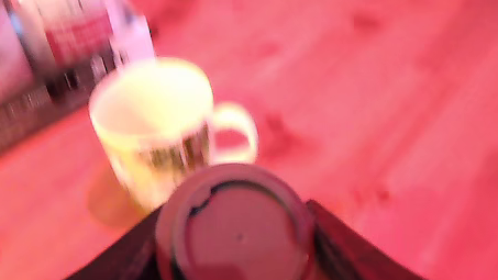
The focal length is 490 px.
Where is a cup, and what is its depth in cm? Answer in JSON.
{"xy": [155, 119], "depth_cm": 38.7}
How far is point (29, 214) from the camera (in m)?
0.374
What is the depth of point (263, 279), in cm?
10.5
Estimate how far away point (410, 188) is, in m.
0.360
